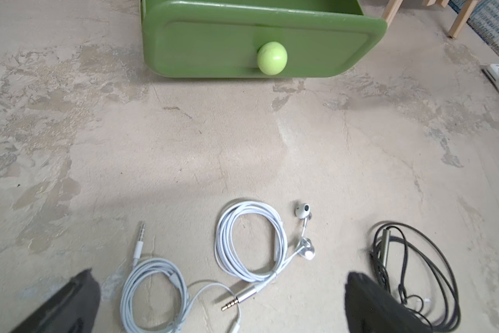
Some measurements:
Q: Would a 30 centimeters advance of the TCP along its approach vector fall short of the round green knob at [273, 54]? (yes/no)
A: no
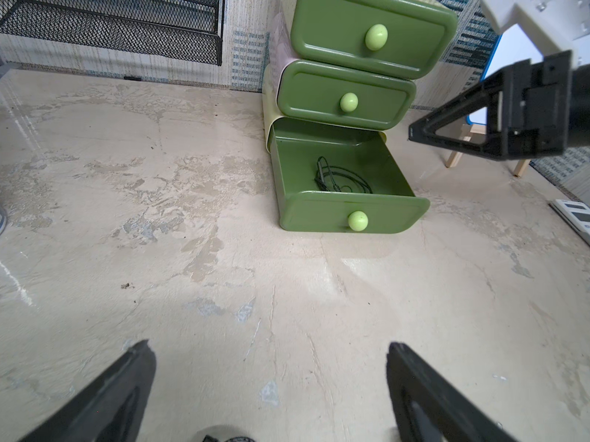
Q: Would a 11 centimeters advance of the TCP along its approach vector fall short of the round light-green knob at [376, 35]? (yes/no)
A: yes
